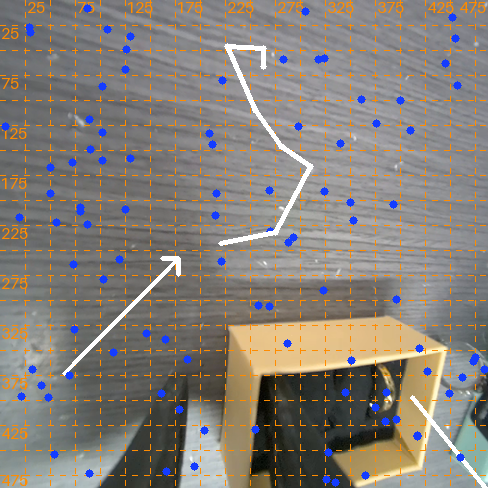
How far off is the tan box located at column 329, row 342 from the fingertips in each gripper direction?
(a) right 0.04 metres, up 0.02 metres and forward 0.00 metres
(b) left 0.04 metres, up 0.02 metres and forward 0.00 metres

a

